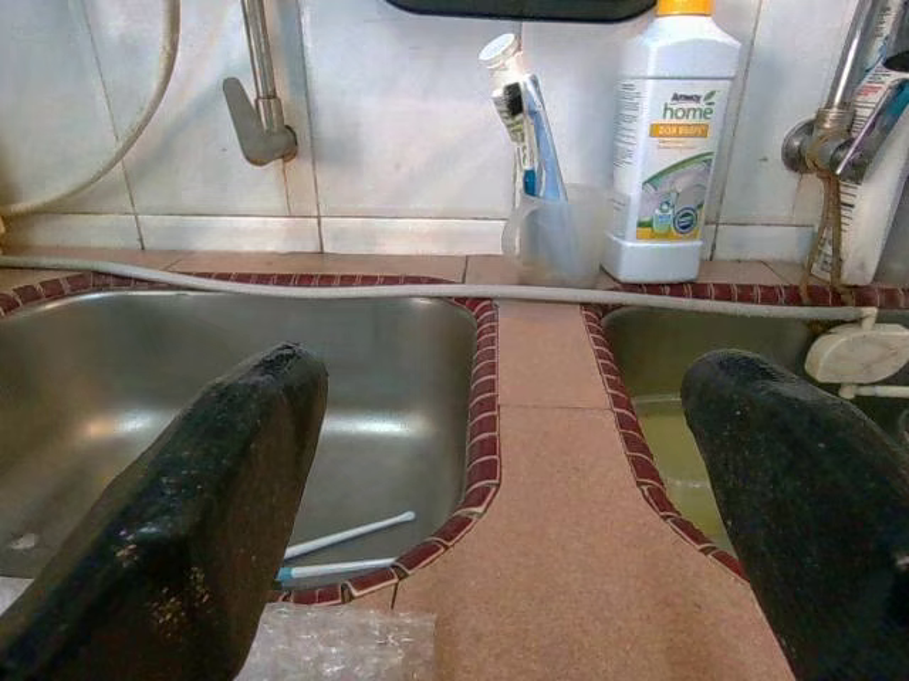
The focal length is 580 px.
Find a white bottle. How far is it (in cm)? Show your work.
Location: (679, 67)
Edge pixels: (614, 133), (716, 147)
Size in the image = sqrt((716 - 614)^2 + (147 - 133)^2) = 103 px
Physical size: about 7.9 cm
Depth = focal length * physical size / size in the image = 580 * 7.9 / 103 = 44.5 cm
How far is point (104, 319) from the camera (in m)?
0.513
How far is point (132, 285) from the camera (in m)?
0.520
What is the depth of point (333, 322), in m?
0.507
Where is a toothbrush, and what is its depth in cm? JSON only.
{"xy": [330, 539], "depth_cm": 43.7}
